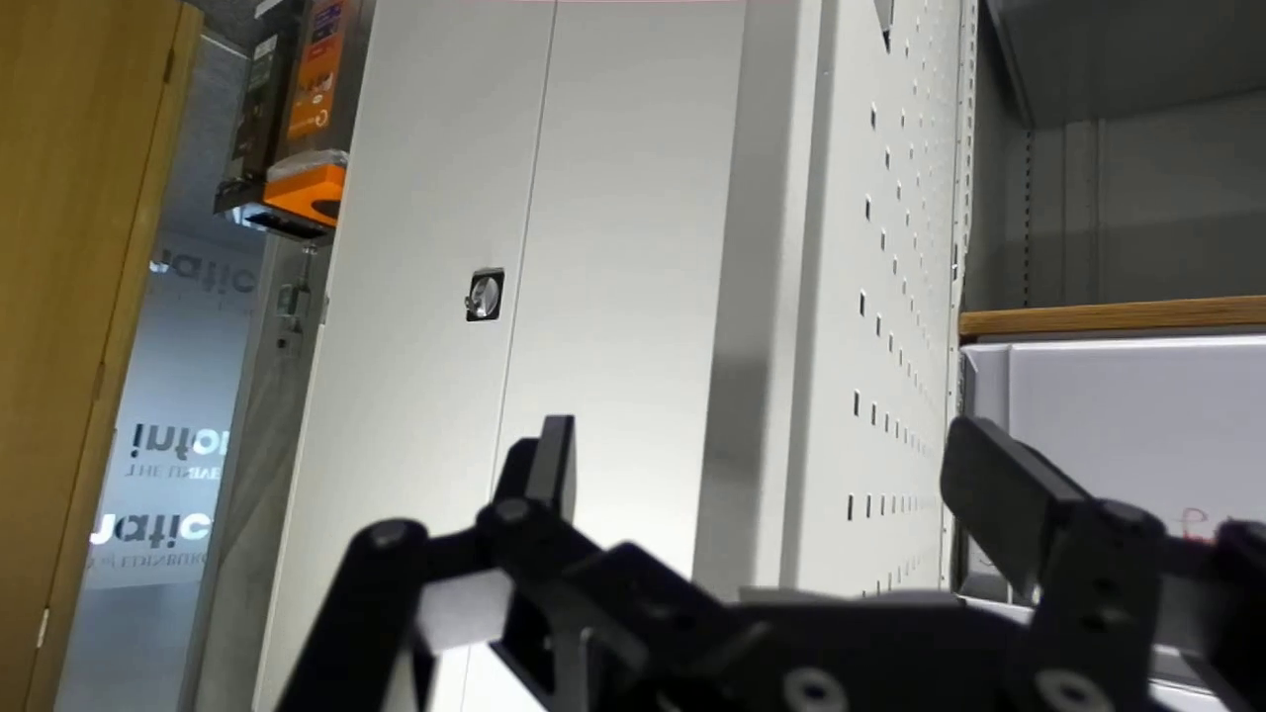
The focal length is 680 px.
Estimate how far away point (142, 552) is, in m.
2.139
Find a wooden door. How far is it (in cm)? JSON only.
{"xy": [74, 297], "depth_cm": 189.3}
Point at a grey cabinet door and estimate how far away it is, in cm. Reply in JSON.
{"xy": [776, 396], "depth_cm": 16.7}
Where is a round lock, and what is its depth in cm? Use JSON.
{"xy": [485, 295], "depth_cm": 120.9}
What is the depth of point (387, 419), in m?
1.314
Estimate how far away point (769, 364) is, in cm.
16.5
